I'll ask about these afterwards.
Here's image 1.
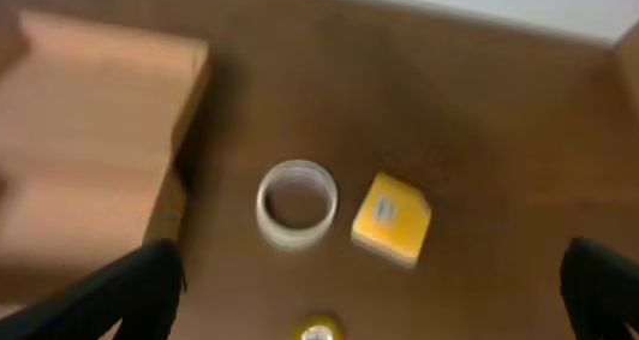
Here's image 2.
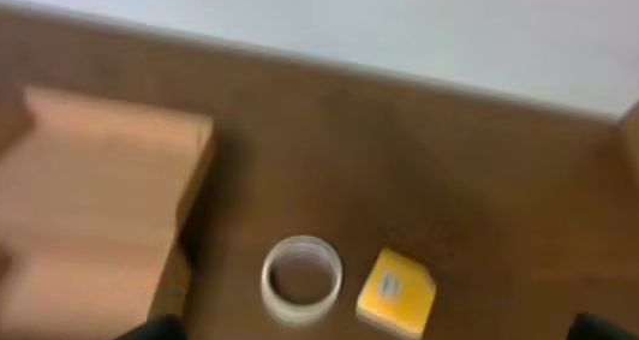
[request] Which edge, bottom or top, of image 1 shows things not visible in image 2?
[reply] Bottom
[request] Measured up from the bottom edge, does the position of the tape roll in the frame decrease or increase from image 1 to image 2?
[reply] Decrease
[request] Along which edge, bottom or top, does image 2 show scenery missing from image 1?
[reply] Top
